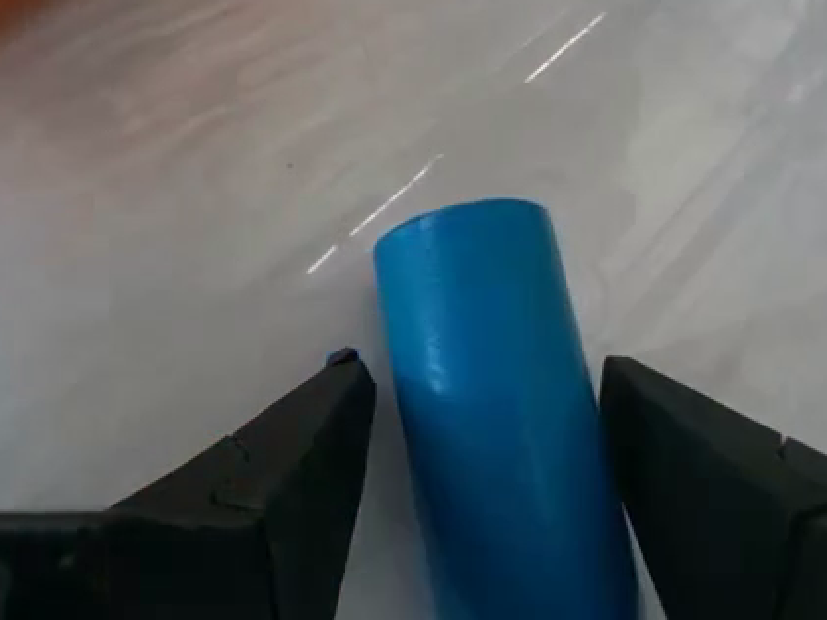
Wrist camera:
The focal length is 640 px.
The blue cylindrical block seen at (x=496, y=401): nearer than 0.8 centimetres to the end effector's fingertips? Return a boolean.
false

